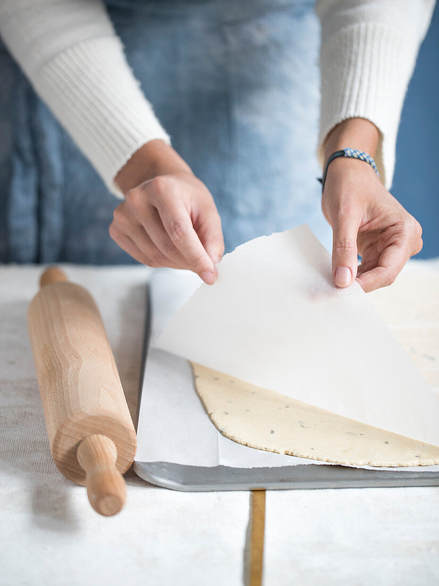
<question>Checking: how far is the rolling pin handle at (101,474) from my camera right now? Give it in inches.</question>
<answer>23.1</answer>
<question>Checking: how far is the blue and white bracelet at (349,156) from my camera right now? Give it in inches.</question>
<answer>30.7</answer>
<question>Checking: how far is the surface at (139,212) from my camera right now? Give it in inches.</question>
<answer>30.2</answer>
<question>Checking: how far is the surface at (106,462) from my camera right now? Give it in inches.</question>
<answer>23.5</answer>
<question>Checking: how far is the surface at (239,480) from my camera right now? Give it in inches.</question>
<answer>24.8</answer>
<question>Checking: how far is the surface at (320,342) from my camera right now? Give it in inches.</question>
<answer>27.9</answer>
